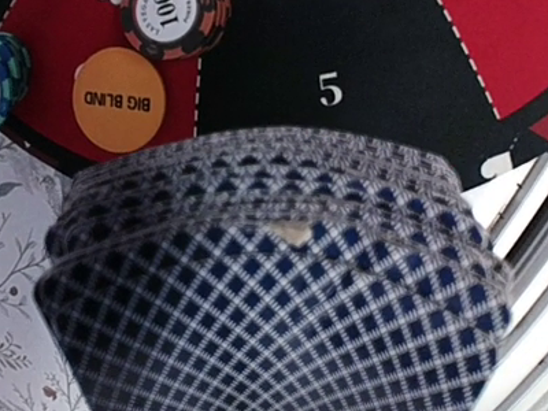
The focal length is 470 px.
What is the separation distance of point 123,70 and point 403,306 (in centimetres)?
18.2

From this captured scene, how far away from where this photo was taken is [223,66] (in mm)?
192

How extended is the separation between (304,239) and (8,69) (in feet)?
0.679

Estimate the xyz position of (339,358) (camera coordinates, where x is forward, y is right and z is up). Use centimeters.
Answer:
(5.3, 0.8, -1.8)

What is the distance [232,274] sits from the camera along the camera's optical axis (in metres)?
0.049

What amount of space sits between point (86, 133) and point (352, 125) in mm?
123

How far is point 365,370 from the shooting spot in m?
0.053

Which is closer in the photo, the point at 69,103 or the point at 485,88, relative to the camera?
the point at 485,88

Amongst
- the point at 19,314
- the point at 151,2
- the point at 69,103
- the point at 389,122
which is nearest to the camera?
the point at 151,2

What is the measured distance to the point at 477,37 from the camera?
171 millimetres

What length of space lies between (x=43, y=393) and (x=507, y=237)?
307 millimetres

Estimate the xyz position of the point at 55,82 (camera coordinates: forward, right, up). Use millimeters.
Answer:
(207, -108, 59)

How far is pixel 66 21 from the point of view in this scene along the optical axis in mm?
196

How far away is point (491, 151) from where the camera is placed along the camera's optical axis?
0.185m

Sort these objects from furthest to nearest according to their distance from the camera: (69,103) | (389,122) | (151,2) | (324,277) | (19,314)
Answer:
(19,314), (69,103), (389,122), (151,2), (324,277)

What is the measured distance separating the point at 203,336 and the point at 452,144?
0.535 ft

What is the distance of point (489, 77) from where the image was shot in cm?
17.5

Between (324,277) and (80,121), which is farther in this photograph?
(80,121)

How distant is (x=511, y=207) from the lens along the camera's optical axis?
20.1cm

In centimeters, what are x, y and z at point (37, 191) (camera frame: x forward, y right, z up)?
(23.0, -12.7, 0.6)

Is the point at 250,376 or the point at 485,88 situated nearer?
the point at 250,376

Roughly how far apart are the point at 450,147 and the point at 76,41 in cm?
17.7

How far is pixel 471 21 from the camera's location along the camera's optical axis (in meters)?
0.169
